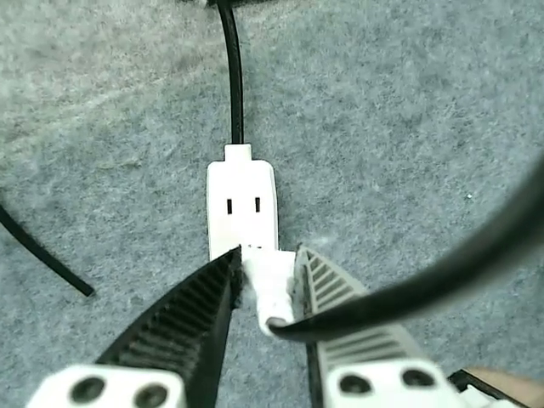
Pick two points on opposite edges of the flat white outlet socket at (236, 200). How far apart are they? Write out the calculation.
Actual span ≈ 3.0 cm
Endpoints: (206, 202), (277, 199)
Span in the image = √((277 - 206)² + (202 - 199)²) = 71 px
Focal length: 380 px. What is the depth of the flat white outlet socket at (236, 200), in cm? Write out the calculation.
Depth = focal length · actual span / span in the image = 380 · 3.0 / 71 = 16.1 cm
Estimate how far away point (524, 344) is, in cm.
21.2
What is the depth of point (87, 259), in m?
0.177
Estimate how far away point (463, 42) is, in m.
0.192
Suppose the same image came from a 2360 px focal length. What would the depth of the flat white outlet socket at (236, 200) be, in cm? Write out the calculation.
Depth = focal length · actual span / span in the image = 2360 · 3.0 / 71 = 99.7 cm
